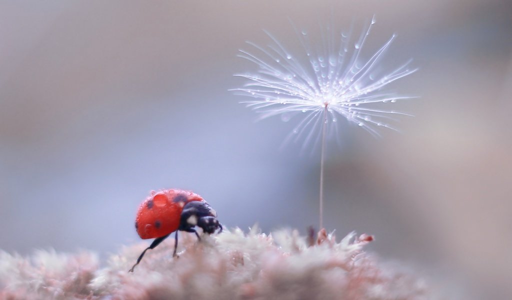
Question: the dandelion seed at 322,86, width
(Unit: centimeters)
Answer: About 1.4 cm, judging by the image.

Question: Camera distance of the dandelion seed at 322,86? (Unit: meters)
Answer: Roughly 0.048 m from the viewpoint.

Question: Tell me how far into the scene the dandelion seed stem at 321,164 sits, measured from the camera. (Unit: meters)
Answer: Depth: 0.043 m.

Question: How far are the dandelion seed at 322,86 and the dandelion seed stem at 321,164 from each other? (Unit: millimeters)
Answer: Straight line: 8 mm.

